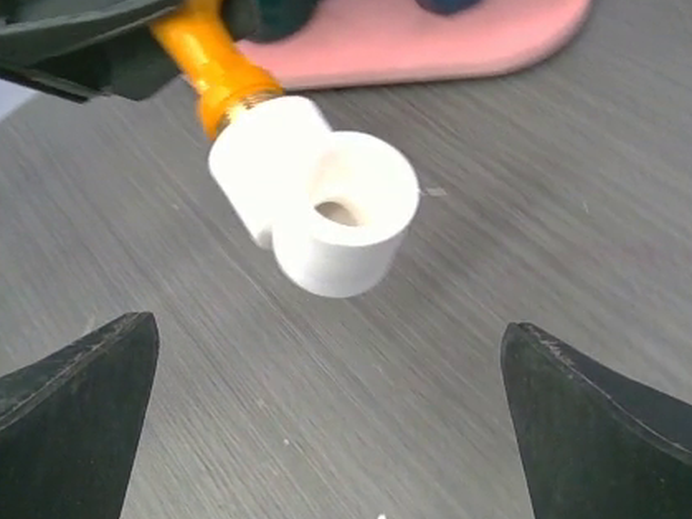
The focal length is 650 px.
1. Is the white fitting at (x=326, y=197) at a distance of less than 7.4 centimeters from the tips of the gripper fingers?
yes
